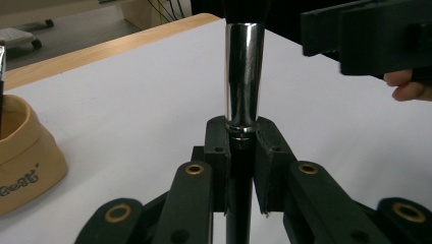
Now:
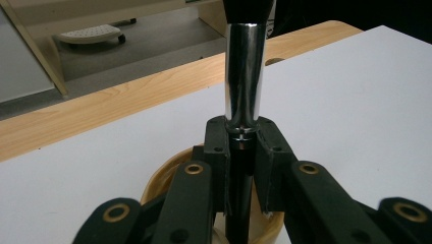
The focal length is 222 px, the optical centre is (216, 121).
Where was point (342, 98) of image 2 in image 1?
[175, 70]
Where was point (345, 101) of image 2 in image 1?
[176, 72]
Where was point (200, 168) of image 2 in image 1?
on the gripper
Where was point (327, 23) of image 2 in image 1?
[198, 15]
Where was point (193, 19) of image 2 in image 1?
[118, 20]
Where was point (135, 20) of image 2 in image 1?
[51, 23]
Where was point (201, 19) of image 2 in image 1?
[126, 20]
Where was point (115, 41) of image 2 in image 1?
[29, 46]
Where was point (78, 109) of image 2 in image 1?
out of view
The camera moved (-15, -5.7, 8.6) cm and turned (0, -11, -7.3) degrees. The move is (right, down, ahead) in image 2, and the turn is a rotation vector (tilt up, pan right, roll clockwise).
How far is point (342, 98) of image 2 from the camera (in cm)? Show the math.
Match in image 1: (175, 70)
Lens distortion: small
With the camera's turn undone = (175, 70) rotated by (0, 11, 7.3) degrees = (225, 69)
Parallax in x = 225 − 342 = -117 px
Pixels from centre = 225 − 216 = 9 px
Depth = (focal length × move right − pixels from centre × move ahead) ÷ parallax = (222 × (-15) − 9 × 8.6) ÷ (-117) = (-3330 − 77.4) ÷ (-117) = -3407.4 ÷ (-117) = 29.1 cm
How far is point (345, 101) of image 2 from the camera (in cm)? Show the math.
Match in image 1: (176, 72)
Lens distortion: small
With the camera's turn undone = (176, 72) rotated by (0, 11, 7.3) degrees = (225, 71)
Parallax in x = 225 − 345 = -120 px
Pixels from centre = 225 − 216 = 9 px
Depth = (focal length × move right − pixels from centre × move ahead) ÷ parallax = (222 × (-15) − 9 × 8.6) ÷ (-120) = (-3330 − 77.4) ÷ (-120) = -3407.4 ÷ (-120) = 28.4 cm
